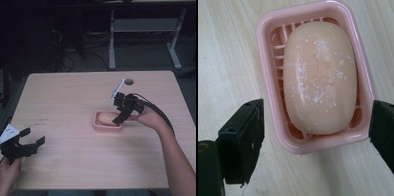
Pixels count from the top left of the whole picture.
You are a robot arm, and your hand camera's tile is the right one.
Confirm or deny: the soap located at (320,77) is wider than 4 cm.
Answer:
yes
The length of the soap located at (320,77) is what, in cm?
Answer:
8.9
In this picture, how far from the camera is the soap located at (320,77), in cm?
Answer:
13.2
